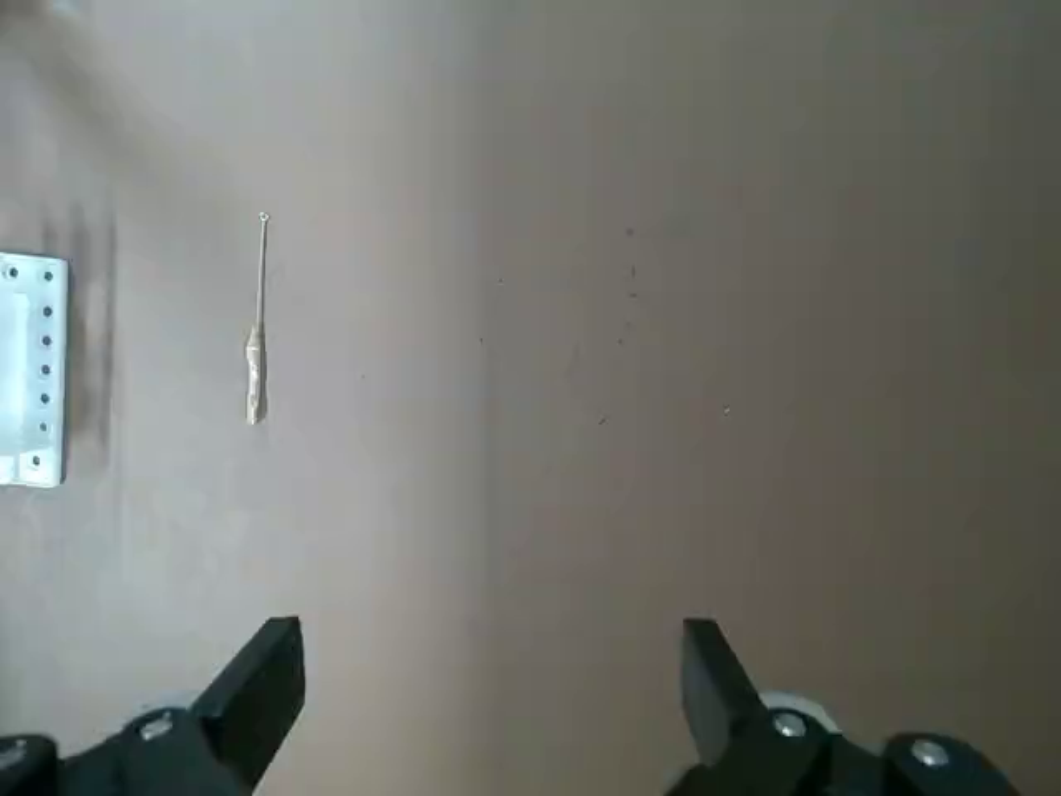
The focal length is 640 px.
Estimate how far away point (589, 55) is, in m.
0.559
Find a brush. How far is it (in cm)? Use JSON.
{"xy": [257, 340], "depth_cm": 59.8}
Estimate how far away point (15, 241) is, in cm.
60.4
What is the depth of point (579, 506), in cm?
59.6
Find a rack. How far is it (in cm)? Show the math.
Location: (30, 373)
Opposite edges: (34, 256), (34, 486)
Span in pixels = 486 - 256 = 230 px
True span ≈ 21.8 cm
Distance from the camera = focal length * true span / span in pixels = 640 * 21.8 / 230 = 60.7 cm
